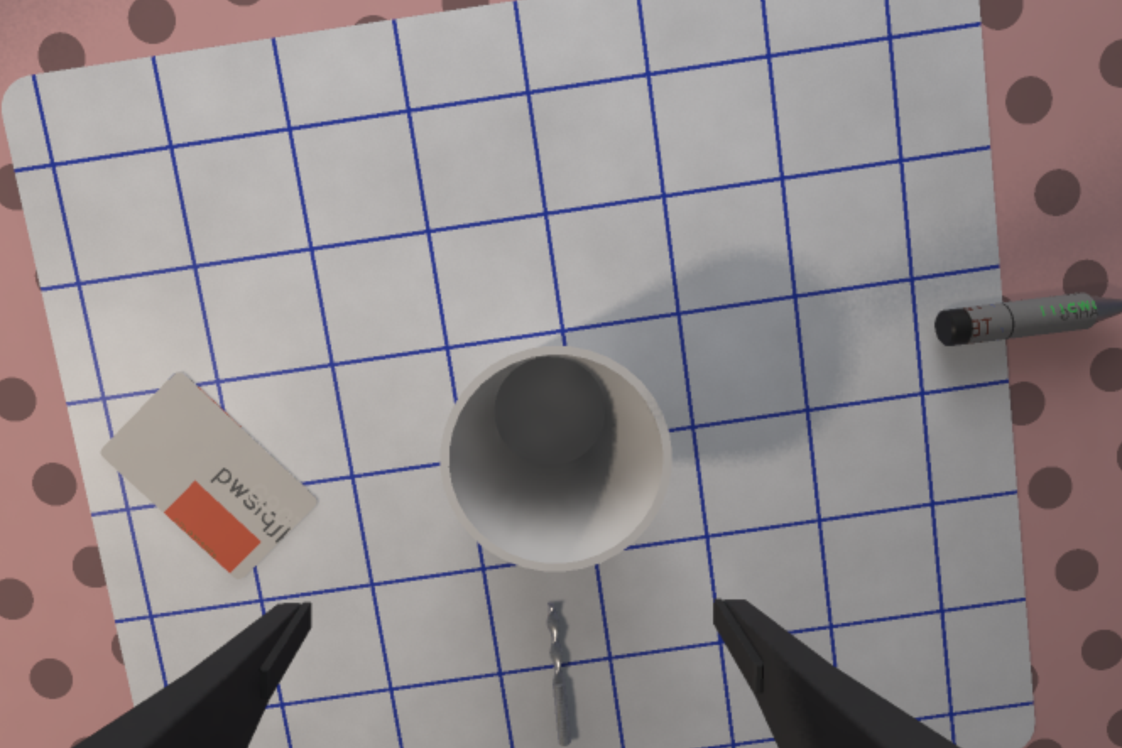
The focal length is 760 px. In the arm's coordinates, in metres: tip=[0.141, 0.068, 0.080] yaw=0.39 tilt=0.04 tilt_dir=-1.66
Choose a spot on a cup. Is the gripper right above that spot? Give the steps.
Cup: pixel (556, 458)
Where the gripper would land: (521, 435)
Error right in the picture ≈ 0.016 m
Error up in the picture ≈ -0.010 m
Picture right, in the arm's axes = (cos(yaw), sin(yaw)) = (cos(0.39), sin(0.39)) = (0.925, 0.380)
Picture up, in the arm's axes = (-sin(yaw), cos(yaw)) = (-0.380, 0.925)
Move = error right * picture right + error up * picture up = 0.016 * (0.925, 0.380) + (-0.010) * (-0.380, 0.925) = (0.019, -0.003) m
Target = tip + move = (0.141, 0.068) + (0.019, -0.003) = (0.160, 0.065) m
Length of the move = sqrt(0.019^2 + (-0.003)^2) = 0.019 m
Lined up (within 0.02 m)? 0.019 < 0.02, so yes
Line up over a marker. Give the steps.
Marker: pixel (1026, 318)
Where the gripper would land: (521, 435)
Error right in the picture ≈ 0.214 m
Error up in the picture ≈ 0.055 m
Picture right, in the arm's axes = (cos(yaw), sin(yaw)) = (cos(0.39), sin(0.39)) = (0.925, 0.380)
Picture up, in the arm's axes = (-sin(yaw), cos(yaw)) = (-0.380, 0.925)
Move = error right * picture right + error up * picture up = 0.214 * (0.925, 0.380) + 0.055 * (-0.380, 0.925) = (0.177, 0.132) m
Target = tip + move = (0.141, 0.068) + (0.177, 0.132) = (0.318, 0.200) m
Length of the move = sqrt(0.177^2 + 0.132^2) = 0.221 m
Already lined up (within 0.02 m)? 0.221 >= 0.02, so no
